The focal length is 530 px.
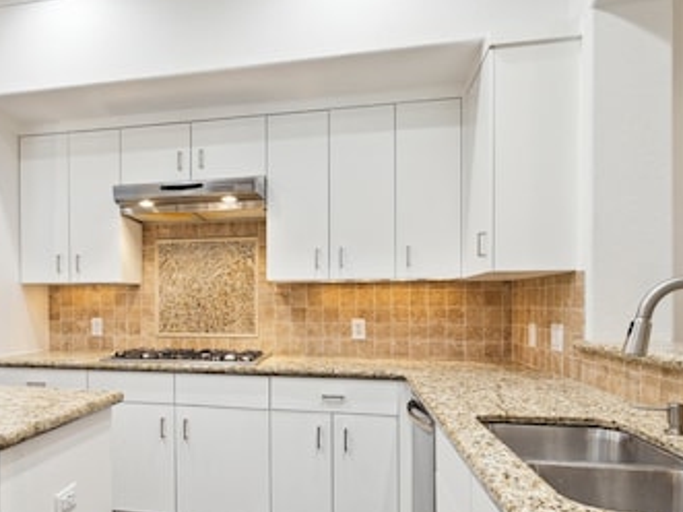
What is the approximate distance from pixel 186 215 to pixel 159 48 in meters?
0.93

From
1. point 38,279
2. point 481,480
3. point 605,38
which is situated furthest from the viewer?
point 38,279

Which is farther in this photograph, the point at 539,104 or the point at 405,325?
the point at 405,325

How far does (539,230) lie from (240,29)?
168 centimetres

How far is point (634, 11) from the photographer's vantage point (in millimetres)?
2461

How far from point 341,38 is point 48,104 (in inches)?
65.1

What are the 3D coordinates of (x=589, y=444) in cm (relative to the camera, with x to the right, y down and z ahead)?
(70, 56, 169)

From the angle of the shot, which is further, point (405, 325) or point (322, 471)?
point (405, 325)

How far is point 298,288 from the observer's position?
11.1 feet

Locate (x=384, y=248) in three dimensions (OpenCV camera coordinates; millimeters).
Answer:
(199, -21, 3051)

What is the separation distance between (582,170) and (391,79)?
103 centimetres

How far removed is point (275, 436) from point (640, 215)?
1829mm

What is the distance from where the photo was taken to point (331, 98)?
10.2 feet

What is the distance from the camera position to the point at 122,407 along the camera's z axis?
271 centimetres

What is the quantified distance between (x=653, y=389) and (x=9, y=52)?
3302 mm

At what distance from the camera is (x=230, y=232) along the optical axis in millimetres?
3410

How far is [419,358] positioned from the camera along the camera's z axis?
129 inches

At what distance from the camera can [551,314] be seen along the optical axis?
2.73 meters

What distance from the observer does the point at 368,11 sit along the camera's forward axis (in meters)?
2.70

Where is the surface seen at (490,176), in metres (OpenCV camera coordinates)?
(0.60, -0.32, 2.57)

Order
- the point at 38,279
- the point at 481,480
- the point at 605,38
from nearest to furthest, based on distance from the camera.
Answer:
the point at 481,480
the point at 605,38
the point at 38,279

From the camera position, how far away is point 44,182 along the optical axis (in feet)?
10.2

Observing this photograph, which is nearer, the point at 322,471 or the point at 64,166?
the point at 322,471
